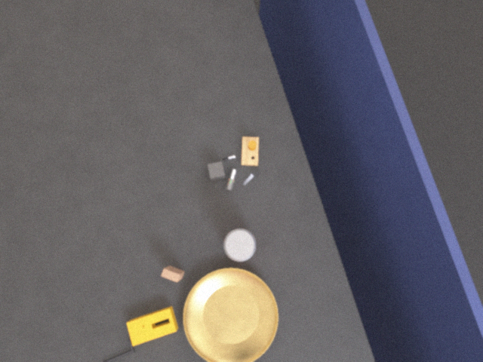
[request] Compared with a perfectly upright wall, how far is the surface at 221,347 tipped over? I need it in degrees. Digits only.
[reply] 68
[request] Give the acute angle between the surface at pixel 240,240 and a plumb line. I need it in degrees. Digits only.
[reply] 90
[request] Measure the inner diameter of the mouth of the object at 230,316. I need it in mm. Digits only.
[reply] 209
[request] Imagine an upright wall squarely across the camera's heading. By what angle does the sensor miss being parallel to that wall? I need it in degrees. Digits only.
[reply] 82
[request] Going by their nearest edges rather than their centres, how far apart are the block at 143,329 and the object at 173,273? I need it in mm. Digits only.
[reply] 65
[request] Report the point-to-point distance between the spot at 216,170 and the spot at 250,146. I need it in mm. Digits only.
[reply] 99
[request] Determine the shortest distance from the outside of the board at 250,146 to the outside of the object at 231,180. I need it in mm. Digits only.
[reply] 19
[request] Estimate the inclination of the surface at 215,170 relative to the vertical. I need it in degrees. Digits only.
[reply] 90
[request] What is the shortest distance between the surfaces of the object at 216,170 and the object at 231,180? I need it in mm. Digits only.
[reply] 9
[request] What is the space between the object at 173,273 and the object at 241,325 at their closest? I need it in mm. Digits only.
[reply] 34
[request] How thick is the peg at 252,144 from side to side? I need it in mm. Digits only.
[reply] 20
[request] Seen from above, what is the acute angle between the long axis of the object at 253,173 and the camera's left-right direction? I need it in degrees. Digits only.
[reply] 56
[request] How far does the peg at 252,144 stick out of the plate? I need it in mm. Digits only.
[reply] 26
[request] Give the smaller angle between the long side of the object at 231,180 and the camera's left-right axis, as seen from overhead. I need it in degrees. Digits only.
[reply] 73
